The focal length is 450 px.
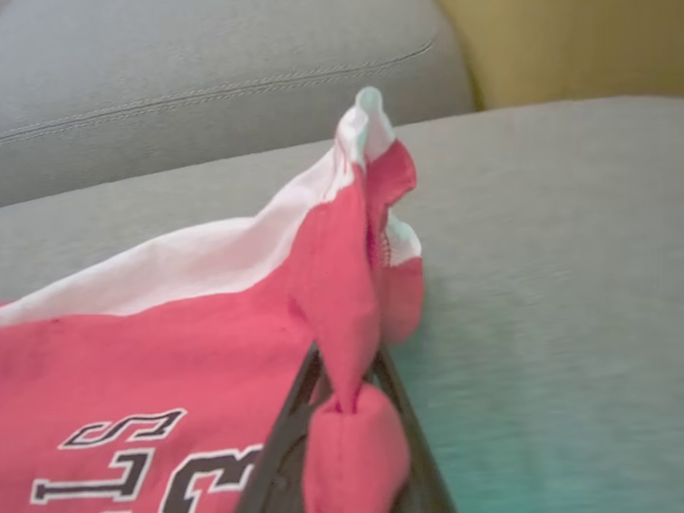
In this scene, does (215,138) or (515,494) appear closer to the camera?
(515,494)

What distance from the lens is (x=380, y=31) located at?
16.36 inches

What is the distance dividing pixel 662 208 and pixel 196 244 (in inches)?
7.00

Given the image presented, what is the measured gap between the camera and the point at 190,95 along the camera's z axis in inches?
15.50

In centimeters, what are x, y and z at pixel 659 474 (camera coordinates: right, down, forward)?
(8.1, 5.5, 10.6)

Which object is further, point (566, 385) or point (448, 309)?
point (448, 309)

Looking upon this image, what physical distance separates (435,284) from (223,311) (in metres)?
0.07

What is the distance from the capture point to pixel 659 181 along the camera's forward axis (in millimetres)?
192

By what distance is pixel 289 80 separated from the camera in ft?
1.30

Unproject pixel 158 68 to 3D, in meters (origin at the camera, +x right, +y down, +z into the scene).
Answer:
(-0.156, -0.159, 0.400)

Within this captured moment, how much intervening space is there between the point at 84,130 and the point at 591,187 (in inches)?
15.44

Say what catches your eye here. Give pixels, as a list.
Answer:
- garment [77, 375]

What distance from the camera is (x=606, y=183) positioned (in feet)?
0.64

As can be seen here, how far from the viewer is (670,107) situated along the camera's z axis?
24.9cm

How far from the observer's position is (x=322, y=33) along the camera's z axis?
1.350 feet

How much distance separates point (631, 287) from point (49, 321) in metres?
0.19

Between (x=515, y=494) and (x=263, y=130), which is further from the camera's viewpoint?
(x=263, y=130)

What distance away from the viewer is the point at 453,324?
145 millimetres
